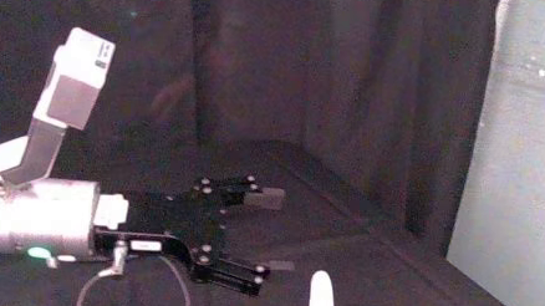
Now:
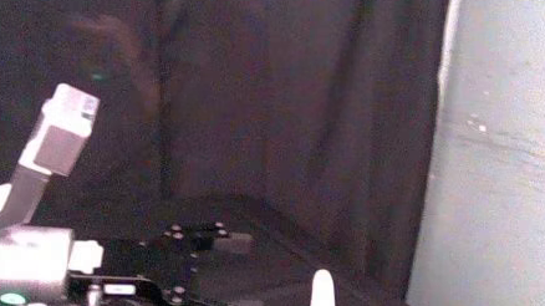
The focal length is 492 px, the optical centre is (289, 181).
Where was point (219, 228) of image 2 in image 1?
[251, 182]
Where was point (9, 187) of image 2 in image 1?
[26, 140]
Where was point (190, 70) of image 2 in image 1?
[226, 7]
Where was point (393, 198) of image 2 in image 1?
[439, 146]
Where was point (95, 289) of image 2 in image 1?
[120, 245]
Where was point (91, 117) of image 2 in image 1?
[106, 65]
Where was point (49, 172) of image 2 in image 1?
[63, 125]
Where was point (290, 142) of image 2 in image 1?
[331, 85]
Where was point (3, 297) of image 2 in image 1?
[30, 251]
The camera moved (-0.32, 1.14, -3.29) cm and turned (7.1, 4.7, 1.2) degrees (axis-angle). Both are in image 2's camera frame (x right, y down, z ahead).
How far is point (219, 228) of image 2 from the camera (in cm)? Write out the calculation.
Same point in image 1: (251, 182)
Lens distortion: small
Corrected for the turn = (251, 182) rotated by (-7.1, -4.7, -1.2) degrees = (210, 245)
Disparity in y = 245 − 228 = 17 px
Pixels from centre = 245 − 181 = 64 px
Depth = (focal length × move down − pixels from centre × move ahead) ÷ disparity = (492 × 1.14 − 64 × (-3.29)) ÷ 17 = (560.88 − (-210.56)) ÷ 17 = 771.44 ÷ 17 = 45.4 cm
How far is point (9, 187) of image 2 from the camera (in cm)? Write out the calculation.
Same point in image 1: (26, 140)
Lens distortion: small
Corrected for the turn = (26, 140) rotated by (-7.1, -4.7, -1.2) degrees = (-28, 207)
Disparity in x = -28 − 9 = -37 px
Pixels from centre = -28 − 289 = -317 px
Depth = (focal length × move right − pixels from centre × move ahead) ÷ disparity = (492 × (-0.32) − (-317) × (-3.29)) ÷ (-37) = (-157.44 − 1042.93) ÷ (-37) = -1200.37 ÷ (-37) = 32.4 cm
